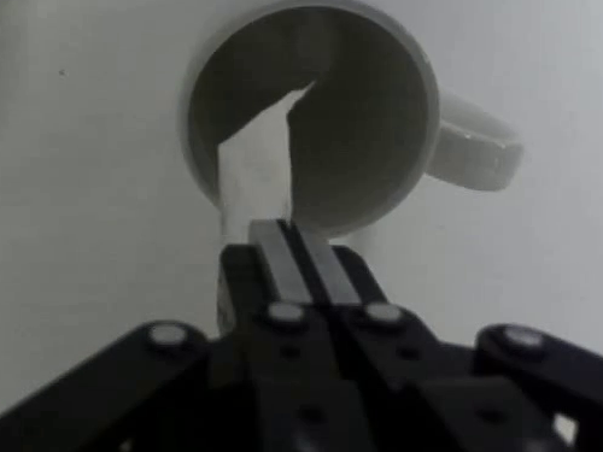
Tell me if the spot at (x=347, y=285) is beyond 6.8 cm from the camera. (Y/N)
Y.
